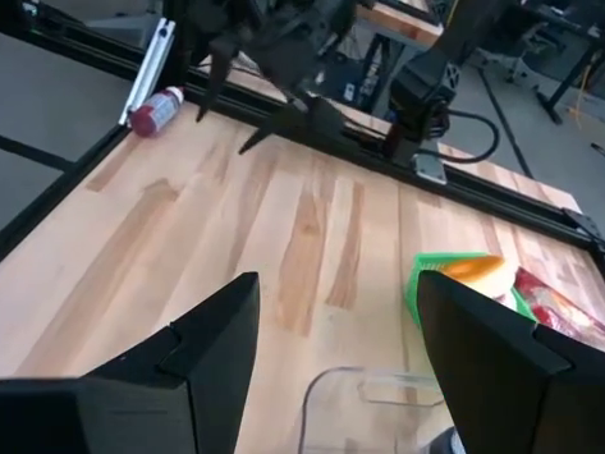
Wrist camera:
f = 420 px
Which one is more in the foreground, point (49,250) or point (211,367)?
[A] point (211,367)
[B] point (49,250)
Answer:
A
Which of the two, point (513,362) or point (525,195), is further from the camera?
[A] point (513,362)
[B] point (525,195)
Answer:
B
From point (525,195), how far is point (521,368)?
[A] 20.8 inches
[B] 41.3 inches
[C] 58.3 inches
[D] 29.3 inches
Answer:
D
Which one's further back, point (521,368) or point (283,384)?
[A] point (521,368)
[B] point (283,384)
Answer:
B
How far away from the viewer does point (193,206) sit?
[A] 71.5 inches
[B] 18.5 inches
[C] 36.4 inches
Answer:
B
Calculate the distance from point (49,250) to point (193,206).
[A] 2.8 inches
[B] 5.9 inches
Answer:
B
